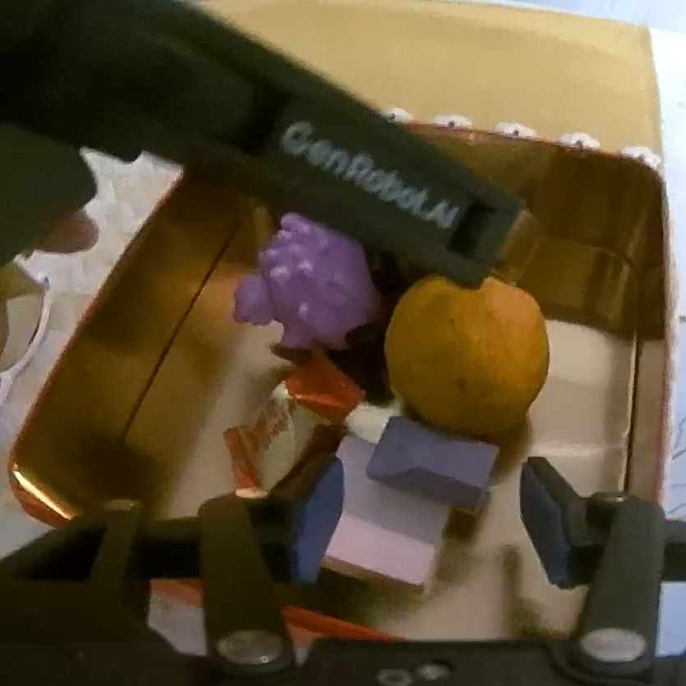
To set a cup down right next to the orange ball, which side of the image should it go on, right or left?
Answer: right
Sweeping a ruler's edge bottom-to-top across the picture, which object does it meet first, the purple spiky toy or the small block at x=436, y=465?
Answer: the small block
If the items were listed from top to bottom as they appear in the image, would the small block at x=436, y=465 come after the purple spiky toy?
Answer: yes
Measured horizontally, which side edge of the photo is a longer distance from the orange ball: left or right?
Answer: left
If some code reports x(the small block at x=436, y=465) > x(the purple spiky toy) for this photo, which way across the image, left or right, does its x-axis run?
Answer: right
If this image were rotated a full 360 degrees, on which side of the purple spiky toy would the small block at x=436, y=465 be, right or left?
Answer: right
